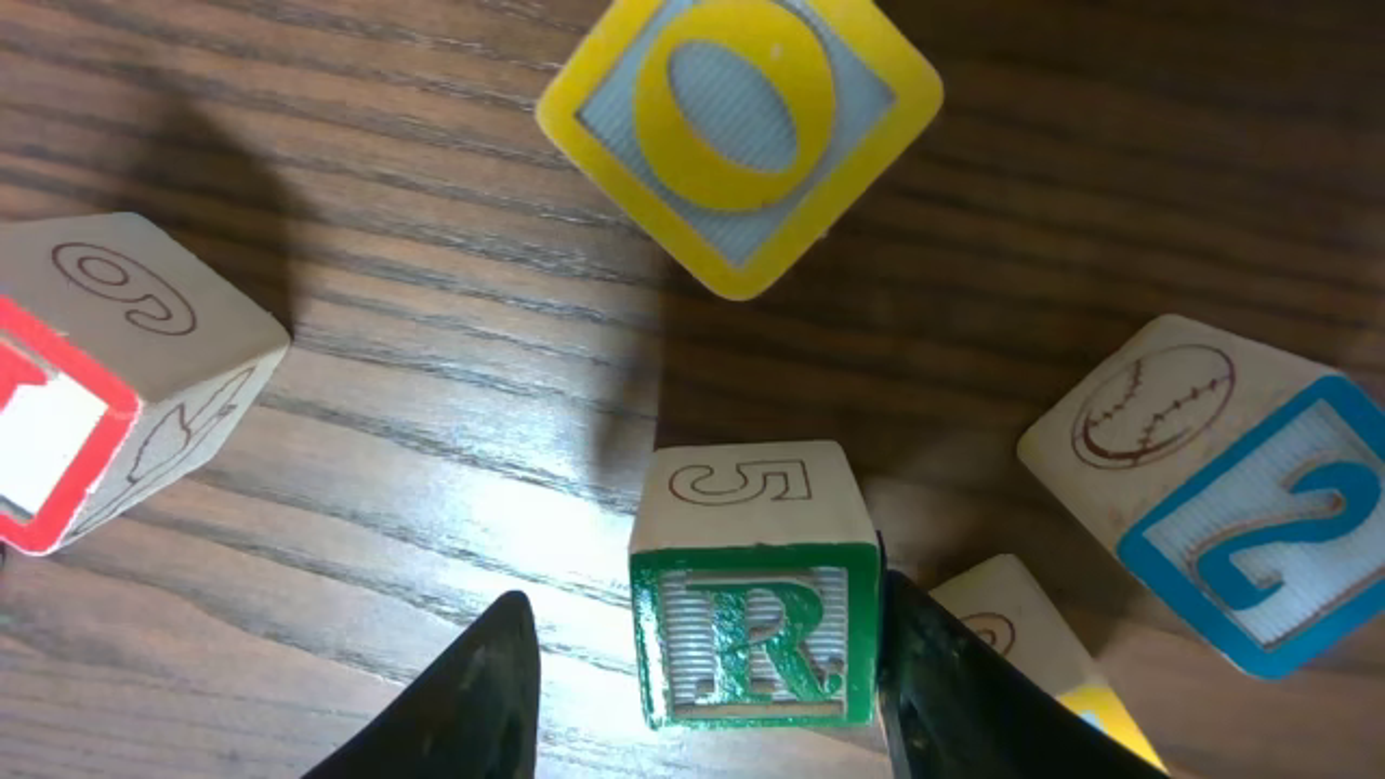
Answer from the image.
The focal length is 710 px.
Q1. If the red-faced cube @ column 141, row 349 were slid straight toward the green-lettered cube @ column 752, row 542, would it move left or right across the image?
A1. right

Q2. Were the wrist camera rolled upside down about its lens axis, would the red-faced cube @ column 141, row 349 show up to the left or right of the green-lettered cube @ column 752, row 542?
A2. right

